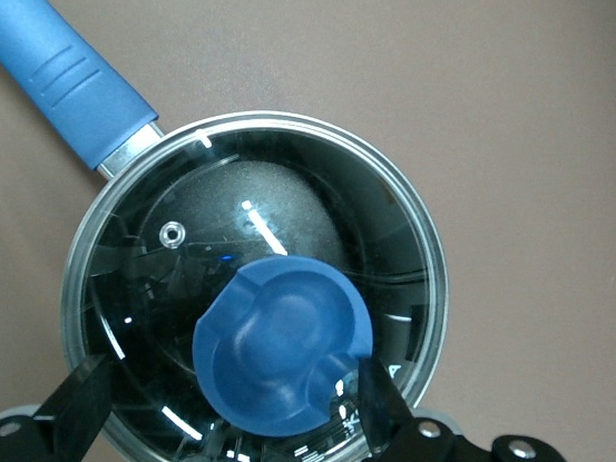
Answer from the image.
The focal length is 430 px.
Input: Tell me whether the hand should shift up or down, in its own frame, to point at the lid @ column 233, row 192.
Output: up
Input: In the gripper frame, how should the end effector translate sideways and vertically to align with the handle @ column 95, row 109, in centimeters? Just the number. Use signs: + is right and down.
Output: [-6.0, -10.0]
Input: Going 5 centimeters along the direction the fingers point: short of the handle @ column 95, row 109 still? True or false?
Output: false
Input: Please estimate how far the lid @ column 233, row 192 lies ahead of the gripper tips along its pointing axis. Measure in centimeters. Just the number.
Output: 10.3
